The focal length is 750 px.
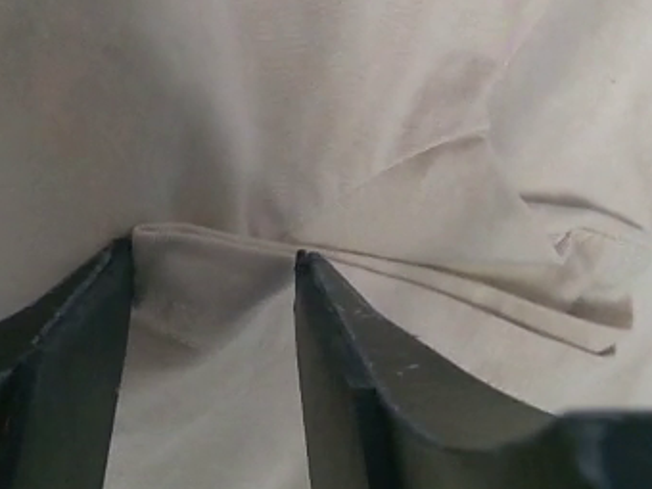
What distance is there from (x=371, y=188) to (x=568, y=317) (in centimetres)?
7.9

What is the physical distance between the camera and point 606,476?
34 mm

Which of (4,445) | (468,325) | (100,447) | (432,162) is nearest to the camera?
(4,445)

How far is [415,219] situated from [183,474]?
0.081 m

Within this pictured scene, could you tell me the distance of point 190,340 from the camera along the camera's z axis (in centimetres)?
16.1

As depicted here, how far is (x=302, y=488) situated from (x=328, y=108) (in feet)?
0.327

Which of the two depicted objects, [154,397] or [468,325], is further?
[468,325]

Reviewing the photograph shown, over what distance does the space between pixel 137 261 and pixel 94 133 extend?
0.028 metres

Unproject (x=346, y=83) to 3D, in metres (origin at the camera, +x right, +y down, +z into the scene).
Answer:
(0.004, -0.035, 0.160)

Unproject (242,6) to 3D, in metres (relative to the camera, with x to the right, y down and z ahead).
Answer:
(-0.016, -0.046, 0.141)

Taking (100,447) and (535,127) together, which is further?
(535,127)

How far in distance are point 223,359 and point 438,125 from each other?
7.2 centimetres

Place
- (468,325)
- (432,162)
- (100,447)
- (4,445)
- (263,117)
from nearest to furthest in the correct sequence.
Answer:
(4,445), (100,447), (263,117), (432,162), (468,325)

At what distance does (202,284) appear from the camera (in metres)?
0.156

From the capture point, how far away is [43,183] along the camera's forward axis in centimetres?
13.4

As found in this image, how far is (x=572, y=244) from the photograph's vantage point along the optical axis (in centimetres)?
21.1

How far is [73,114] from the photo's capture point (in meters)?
0.131

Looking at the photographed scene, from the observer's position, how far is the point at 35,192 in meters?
0.134

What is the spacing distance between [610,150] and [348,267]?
3.27 inches

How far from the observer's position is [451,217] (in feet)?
0.604

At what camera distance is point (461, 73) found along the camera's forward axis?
174 mm

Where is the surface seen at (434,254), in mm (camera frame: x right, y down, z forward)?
(26, 2, 186)

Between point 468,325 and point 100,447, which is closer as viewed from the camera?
point 100,447
